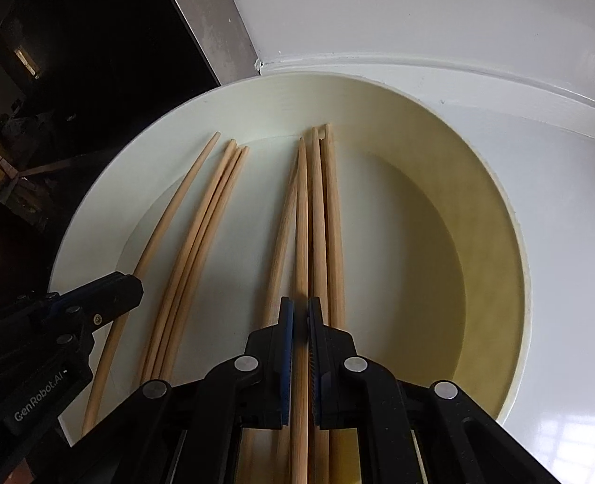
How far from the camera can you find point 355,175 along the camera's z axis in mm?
192

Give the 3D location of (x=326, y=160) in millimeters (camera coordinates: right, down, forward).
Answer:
(20, -56, 193)

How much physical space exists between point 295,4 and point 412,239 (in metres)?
0.230

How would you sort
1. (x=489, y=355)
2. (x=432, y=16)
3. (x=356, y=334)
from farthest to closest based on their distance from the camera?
(x=432, y=16), (x=356, y=334), (x=489, y=355)

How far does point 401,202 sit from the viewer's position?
17.5 cm

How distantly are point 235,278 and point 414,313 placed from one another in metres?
0.111

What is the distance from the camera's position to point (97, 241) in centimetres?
19.7

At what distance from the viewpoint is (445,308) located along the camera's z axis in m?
0.140

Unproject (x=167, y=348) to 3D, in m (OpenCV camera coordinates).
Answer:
(-0.084, 0.068, 0.163)

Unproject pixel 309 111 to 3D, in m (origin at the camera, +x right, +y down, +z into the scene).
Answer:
(0.009, -0.096, 0.197)

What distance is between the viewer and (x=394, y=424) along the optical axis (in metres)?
0.054

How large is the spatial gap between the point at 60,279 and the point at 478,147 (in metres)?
0.357

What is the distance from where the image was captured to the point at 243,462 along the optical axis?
126mm

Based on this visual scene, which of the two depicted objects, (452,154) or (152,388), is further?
(452,154)

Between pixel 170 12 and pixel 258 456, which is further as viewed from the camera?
pixel 170 12

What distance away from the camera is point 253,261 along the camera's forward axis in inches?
7.19

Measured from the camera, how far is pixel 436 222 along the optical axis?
0.163m

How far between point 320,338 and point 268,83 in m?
0.175

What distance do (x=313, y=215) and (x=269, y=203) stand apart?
0.124 ft

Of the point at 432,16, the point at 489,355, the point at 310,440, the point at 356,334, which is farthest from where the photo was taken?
the point at 432,16

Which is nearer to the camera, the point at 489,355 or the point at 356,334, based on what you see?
the point at 489,355

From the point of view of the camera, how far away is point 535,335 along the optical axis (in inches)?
5.31

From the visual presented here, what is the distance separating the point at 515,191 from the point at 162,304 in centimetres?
27.8
